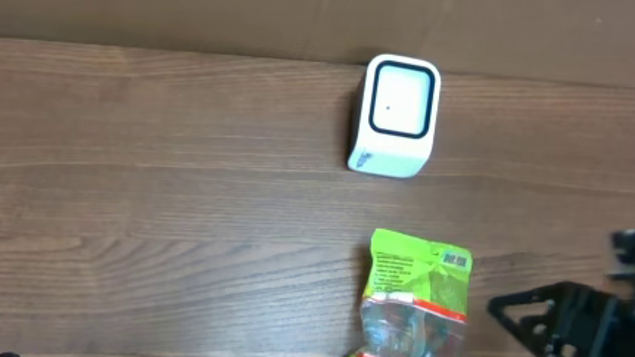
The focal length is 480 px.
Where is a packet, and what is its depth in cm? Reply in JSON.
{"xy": [413, 319], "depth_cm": 52.9}
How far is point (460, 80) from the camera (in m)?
0.666
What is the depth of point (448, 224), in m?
0.593
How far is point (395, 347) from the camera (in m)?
0.517
